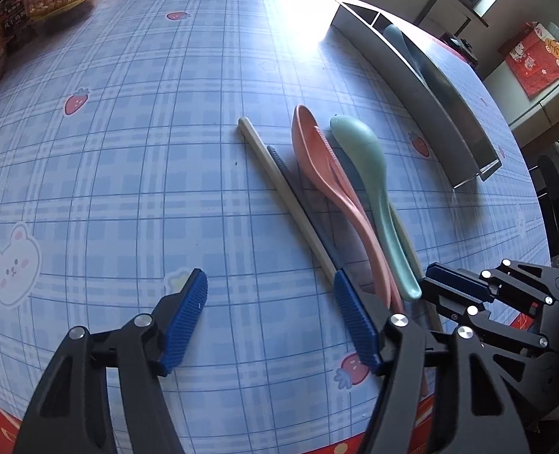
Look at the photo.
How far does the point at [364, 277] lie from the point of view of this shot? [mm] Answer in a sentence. The depth is 153 mm.
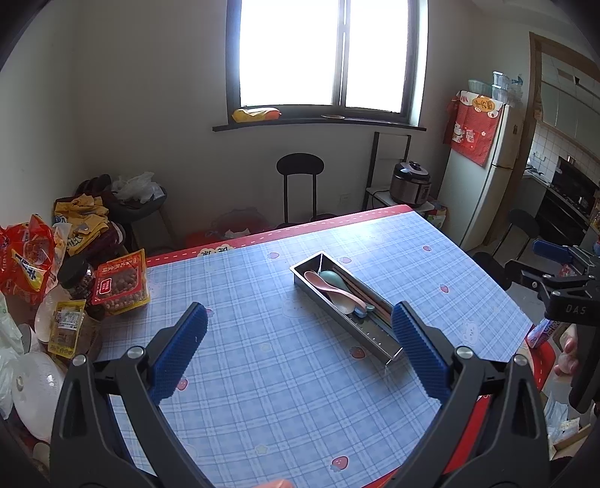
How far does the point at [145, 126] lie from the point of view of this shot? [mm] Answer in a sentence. The depth is 867 mm.
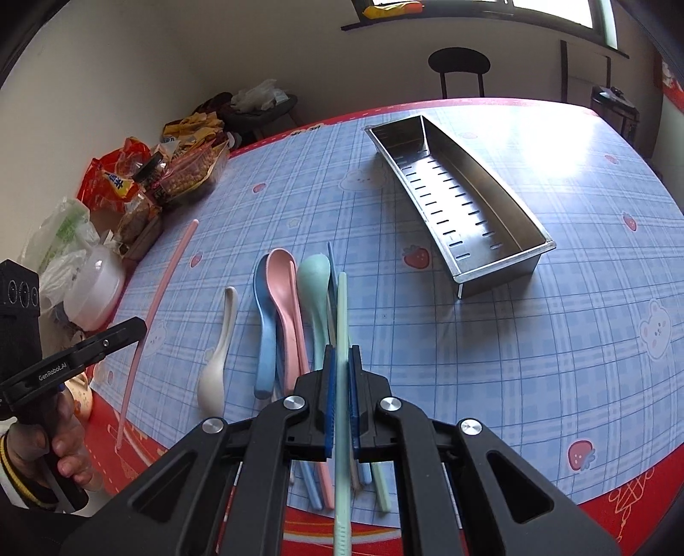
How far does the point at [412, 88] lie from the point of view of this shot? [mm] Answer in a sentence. The depth is 929 mm.
